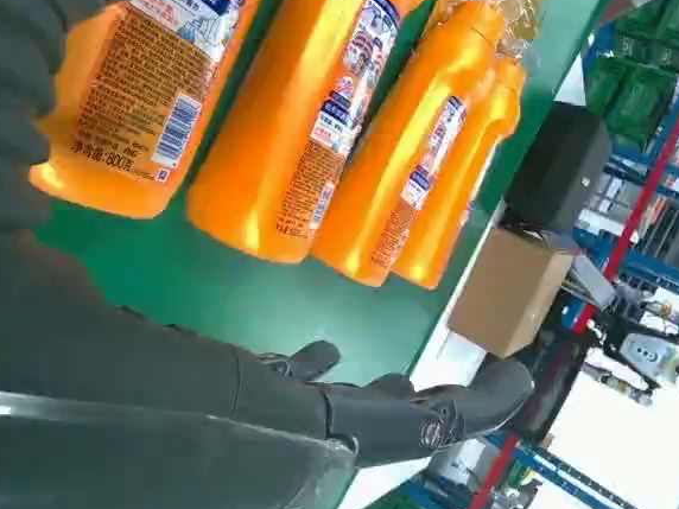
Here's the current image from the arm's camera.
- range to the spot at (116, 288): 34.7 centimetres
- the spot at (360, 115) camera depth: 34.3 centimetres
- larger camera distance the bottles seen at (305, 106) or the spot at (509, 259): The spot at (509, 259)
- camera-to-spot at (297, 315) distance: 52.3 centimetres
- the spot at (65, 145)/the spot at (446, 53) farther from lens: The spot at (446, 53)
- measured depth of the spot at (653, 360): 280.7 centimetres
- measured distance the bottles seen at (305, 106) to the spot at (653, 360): 319.1 centimetres
